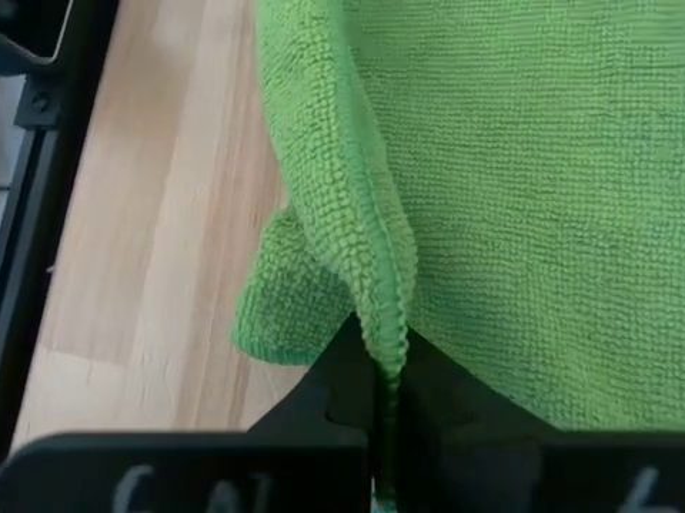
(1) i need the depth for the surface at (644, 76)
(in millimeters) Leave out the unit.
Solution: 121
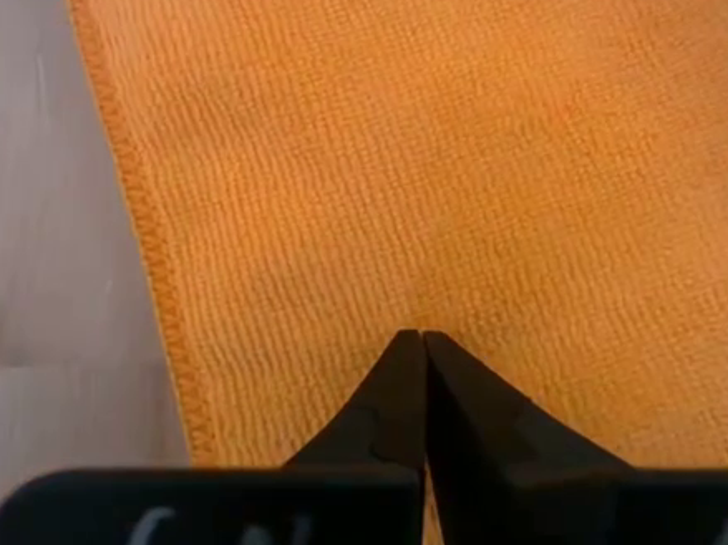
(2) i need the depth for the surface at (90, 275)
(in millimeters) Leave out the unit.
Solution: 119
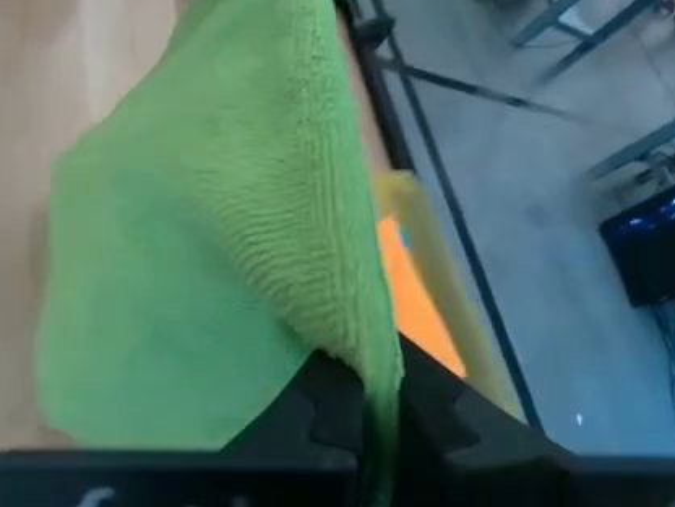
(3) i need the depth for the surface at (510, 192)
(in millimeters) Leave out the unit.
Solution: 2609
